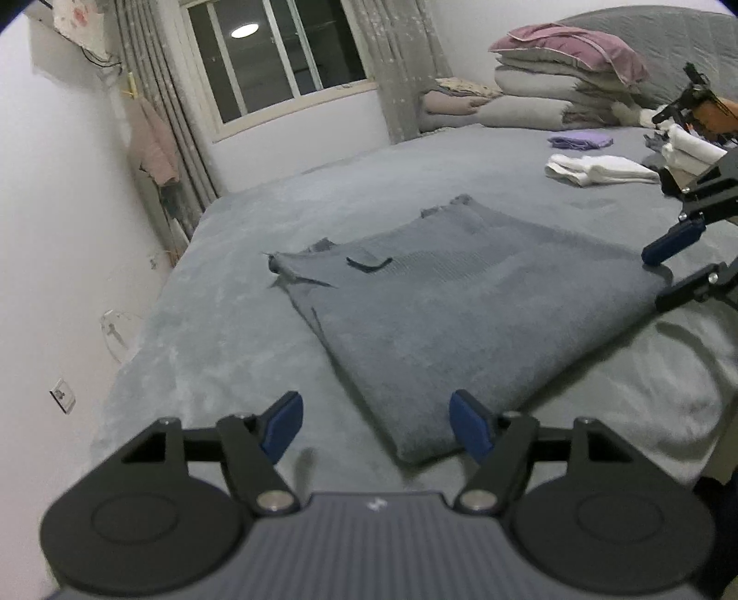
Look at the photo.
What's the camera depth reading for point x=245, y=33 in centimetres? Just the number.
193
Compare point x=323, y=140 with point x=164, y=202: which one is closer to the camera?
point x=164, y=202
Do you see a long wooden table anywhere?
No.
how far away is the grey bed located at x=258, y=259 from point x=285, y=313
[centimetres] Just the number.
22
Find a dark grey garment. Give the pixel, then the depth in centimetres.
x=461, y=314, 20 cm
